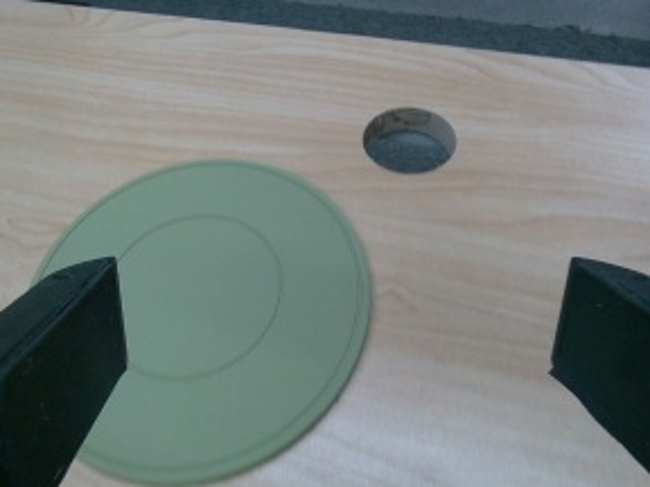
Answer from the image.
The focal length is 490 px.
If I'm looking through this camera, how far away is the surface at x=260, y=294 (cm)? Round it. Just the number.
22
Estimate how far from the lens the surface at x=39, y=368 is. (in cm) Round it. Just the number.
6
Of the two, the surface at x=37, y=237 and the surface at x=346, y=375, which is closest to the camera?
surface at x=346, y=375
